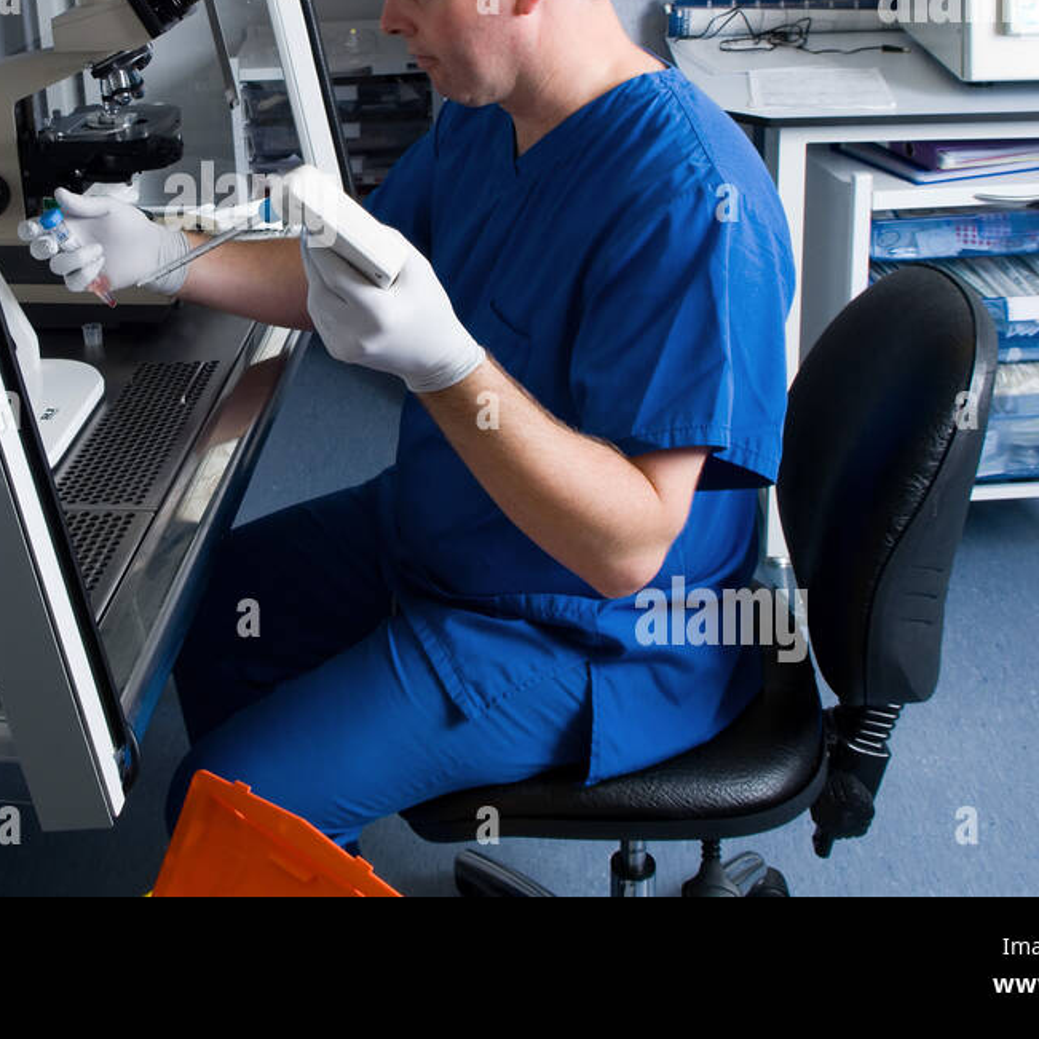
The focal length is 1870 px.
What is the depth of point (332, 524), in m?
2.073
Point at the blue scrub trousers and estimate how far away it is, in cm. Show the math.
Pixel: (345, 683)
Edges: (200, 608), (584, 762)
Size in the image = sqrt((584 - 200)**2 + (762 - 608)**2) = 414 px
True size ~ 39.5 cm
Distance = focal length * true size / size in the image = 1870 * 39.5 / 414 = 178.4 cm
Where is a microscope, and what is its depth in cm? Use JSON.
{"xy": [83, 131], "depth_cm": 213.7}
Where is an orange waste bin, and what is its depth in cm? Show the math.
Pixel: (256, 849)
Edges: (173, 832), (398, 892)
Size in the image = sqrt((398 - 173)**2 + (892 - 832)**2) = 233 px
True size ~ 18.6 cm
Distance = focal length * true size / size in the image = 1870 * 18.6 / 233 = 149.3 cm
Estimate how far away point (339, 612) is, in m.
2.018
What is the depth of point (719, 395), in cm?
161.1
